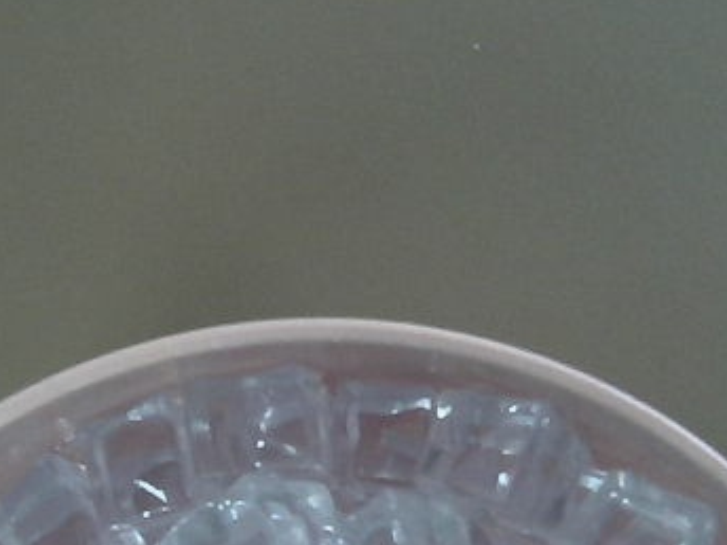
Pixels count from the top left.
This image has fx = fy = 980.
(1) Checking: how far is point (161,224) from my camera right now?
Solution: 24 cm
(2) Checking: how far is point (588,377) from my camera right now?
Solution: 25 cm
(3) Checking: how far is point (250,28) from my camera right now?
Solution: 25 cm
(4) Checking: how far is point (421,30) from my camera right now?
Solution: 25 cm
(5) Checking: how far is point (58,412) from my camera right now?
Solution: 16 cm
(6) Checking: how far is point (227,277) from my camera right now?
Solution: 24 cm
